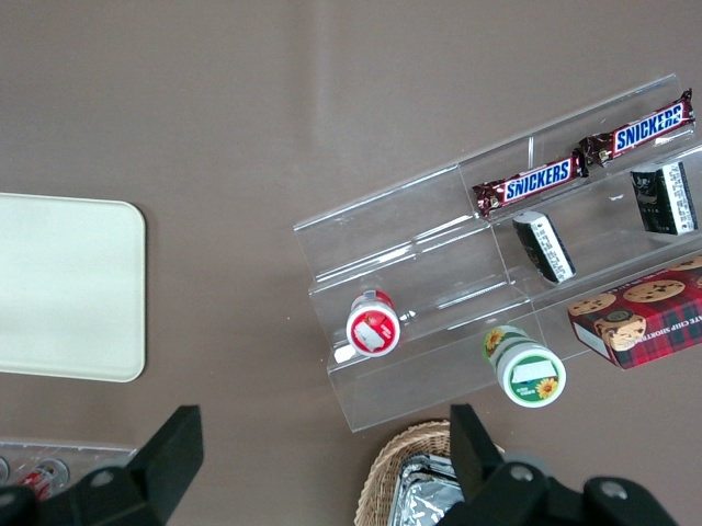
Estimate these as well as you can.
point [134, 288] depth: 60.3 cm
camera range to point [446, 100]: 55.1 cm
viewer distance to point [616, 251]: 55.5 cm
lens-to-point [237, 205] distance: 58.0 cm
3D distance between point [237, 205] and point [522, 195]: 35.7 cm
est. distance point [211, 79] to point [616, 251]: 56.1 cm
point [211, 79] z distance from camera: 55.9 cm
